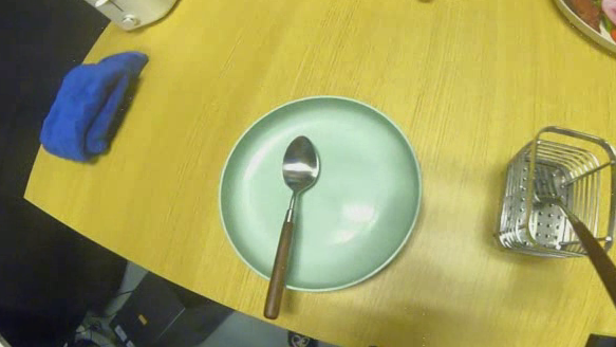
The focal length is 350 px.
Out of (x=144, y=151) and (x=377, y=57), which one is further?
(x=144, y=151)

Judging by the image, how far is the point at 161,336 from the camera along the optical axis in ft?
2.70

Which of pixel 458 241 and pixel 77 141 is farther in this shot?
pixel 77 141

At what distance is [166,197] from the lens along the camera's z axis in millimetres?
425

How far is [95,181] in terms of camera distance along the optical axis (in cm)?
48.2

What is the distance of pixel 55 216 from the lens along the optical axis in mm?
496

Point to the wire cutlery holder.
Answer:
[565,188]

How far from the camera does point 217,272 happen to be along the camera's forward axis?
0.37 metres

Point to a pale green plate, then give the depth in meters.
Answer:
(373, 184), 0.340 meters

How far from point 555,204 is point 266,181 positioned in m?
0.30

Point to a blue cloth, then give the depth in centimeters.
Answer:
(91, 106), 43.2 centimeters

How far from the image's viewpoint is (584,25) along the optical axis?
297 mm

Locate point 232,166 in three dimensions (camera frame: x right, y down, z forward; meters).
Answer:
(-0.082, -0.010, 0.373)

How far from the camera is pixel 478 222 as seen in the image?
0.30 metres

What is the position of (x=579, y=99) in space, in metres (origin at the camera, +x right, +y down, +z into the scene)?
(0.303, -0.111, 0.299)

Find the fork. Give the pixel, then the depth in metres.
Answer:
(588, 241), 0.174 metres

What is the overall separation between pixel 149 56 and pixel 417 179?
1.667 ft

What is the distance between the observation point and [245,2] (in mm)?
509

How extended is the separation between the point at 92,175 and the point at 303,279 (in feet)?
1.33

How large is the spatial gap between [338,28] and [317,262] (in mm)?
345

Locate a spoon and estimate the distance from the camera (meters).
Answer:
(292, 217), 0.335 meters

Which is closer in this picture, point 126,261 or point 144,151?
point 144,151
